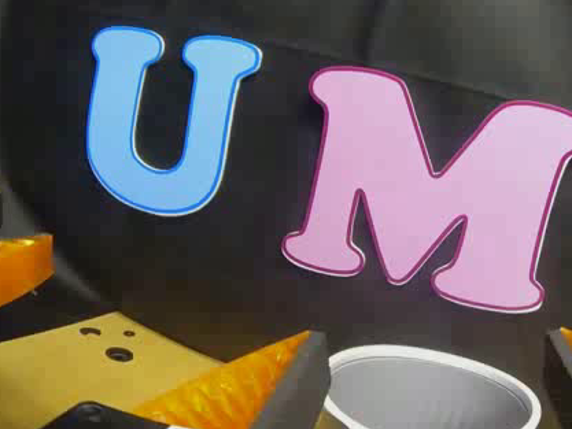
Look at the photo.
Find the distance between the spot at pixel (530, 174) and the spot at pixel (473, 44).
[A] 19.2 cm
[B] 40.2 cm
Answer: A
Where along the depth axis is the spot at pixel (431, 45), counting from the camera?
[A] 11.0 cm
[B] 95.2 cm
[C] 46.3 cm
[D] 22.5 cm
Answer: C
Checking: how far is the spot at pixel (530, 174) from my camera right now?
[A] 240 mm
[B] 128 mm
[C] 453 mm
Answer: C
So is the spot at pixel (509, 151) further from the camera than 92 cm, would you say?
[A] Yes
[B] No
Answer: B
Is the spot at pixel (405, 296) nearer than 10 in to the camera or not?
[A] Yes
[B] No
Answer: B
